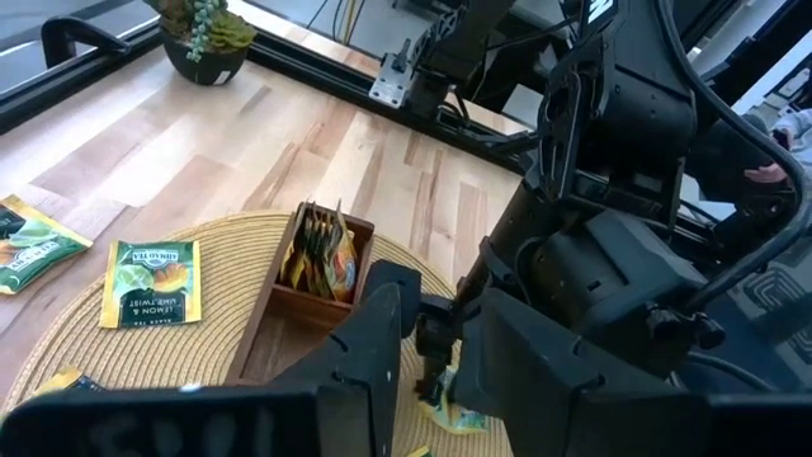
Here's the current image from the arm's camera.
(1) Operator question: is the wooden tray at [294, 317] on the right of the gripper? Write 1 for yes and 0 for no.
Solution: 0
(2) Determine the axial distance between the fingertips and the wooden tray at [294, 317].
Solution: 7.8 inches.
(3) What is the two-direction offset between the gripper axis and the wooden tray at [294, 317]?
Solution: Left: 4.2 inches, then down: 5.0 inches.
